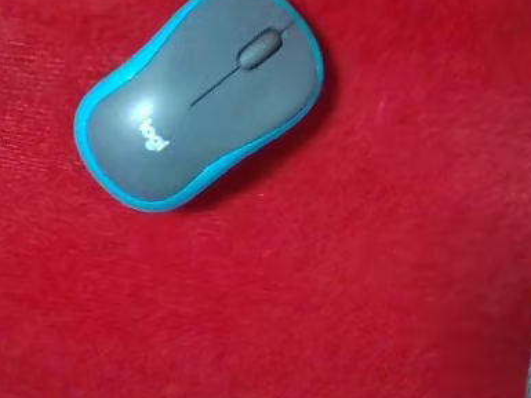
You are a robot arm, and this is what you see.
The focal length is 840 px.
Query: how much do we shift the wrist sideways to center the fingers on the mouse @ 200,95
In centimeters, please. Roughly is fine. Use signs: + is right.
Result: 1
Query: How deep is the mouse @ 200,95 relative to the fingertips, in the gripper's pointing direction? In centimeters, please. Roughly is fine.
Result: 18
